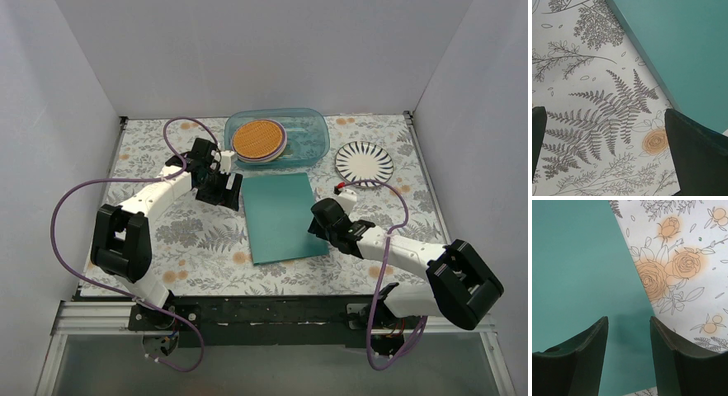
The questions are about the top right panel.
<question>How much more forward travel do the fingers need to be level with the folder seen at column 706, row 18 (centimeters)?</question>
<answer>11.0 cm</answer>
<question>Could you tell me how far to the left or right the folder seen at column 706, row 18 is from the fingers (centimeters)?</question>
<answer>right: 9.6 cm</answer>
